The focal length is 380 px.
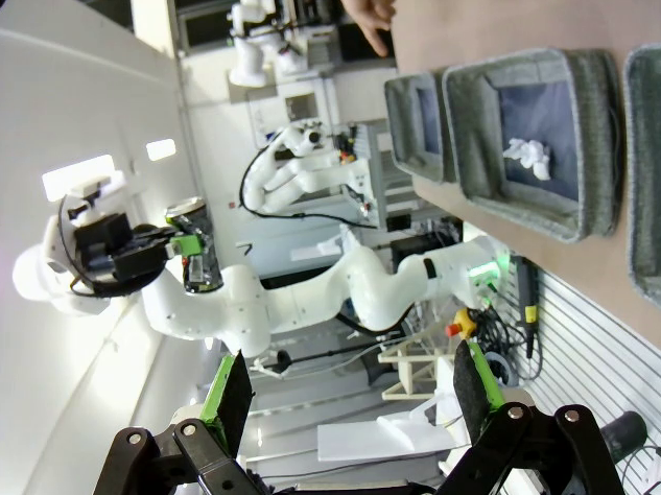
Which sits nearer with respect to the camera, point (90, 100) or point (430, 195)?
point (430, 195)

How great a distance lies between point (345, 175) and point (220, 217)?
4.80 metres

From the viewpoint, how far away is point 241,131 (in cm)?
617.0

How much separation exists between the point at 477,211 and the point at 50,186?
249.3 cm

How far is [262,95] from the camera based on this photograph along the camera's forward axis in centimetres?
604.4

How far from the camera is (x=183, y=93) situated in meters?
5.97

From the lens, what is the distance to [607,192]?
13.29 inches

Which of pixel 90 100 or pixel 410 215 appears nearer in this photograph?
pixel 410 215

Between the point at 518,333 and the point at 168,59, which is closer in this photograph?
the point at 518,333

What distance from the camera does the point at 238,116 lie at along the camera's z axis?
240.84 inches

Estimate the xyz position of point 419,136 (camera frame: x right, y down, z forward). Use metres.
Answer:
(0.222, -0.279, 0.918)

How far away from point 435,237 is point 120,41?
156.95 inches

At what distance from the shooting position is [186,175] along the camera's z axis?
5499mm

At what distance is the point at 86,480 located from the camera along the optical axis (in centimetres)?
155.7

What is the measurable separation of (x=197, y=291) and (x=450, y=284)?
0.69m

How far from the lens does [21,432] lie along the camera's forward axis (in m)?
1.23

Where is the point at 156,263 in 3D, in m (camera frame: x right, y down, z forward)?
(-0.197, 0.017, 0.403)

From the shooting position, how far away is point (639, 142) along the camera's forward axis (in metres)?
0.24

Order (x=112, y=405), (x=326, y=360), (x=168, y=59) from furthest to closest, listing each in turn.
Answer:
1. (x=168, y=59)
2. (x=326, y=360)
3. (x=112, y=405)

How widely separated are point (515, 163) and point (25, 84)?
2733 millimetres

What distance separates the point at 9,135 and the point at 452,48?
7.613 feet

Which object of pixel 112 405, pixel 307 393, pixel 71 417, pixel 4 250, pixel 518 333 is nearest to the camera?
pixel 518 333

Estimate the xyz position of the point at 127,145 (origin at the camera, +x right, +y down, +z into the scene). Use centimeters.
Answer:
(-204.8, -104.3, 342.0)
